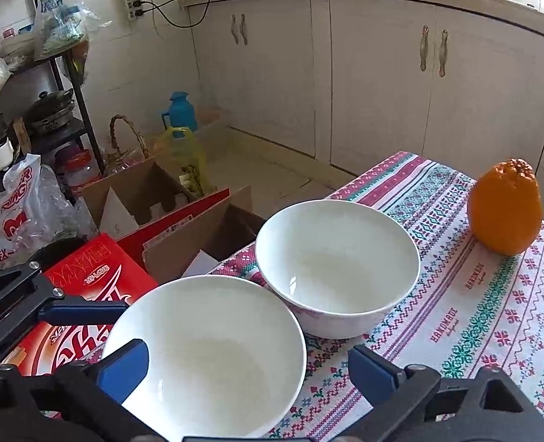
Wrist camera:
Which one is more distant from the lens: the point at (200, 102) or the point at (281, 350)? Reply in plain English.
The farther one is the point at (200, 102).

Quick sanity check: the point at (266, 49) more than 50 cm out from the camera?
Yes.

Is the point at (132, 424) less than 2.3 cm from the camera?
No.

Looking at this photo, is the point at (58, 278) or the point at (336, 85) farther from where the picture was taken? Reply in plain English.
I think the point at (336, 85).

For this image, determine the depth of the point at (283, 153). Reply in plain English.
It's 151.1 cm away.

